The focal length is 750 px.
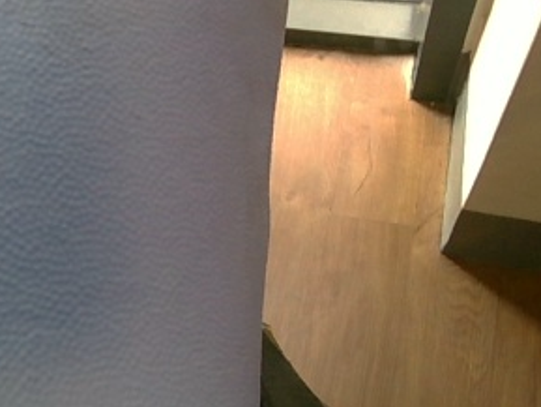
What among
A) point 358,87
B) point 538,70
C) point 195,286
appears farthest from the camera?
point 358,87

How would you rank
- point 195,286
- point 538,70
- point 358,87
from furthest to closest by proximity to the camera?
point 358,87 > point 538,70 > point 195,286

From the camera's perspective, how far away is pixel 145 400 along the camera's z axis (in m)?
0.06

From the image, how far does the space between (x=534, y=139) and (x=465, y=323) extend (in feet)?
0.70

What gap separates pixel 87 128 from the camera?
0.06m

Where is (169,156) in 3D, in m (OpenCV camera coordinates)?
(-0.009, -0.004, 0.064)

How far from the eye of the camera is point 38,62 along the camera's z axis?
0.06 meters

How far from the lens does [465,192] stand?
2.680ft

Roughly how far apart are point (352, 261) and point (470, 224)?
130 mm

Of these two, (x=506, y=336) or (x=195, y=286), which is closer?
(x=195, y=286)

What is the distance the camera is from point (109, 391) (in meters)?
0.06

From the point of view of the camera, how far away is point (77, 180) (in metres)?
0.06

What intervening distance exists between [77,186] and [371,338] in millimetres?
780

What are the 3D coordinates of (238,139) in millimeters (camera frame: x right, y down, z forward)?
(-3, -6, 69)

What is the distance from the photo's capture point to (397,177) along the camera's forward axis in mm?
943

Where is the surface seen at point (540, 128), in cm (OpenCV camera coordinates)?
(23.6, -6.7, 71.3)

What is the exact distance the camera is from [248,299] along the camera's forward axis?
72mm

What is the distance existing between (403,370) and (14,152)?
77.6 cm

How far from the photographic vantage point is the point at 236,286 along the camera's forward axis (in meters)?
0.07

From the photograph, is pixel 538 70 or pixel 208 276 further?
pixel 538 70

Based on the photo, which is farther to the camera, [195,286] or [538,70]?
[538,70]
